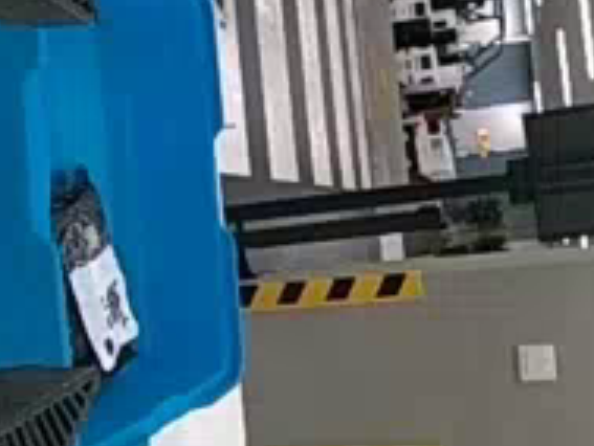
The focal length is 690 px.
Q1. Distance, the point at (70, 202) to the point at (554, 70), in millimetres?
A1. about 8098 millimetres

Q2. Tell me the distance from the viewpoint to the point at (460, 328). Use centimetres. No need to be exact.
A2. about 243 centimetres

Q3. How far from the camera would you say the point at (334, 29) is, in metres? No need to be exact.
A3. about 5.49 metres

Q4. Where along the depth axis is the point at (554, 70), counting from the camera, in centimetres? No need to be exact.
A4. about 769 centimetres

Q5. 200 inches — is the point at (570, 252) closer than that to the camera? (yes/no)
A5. yes

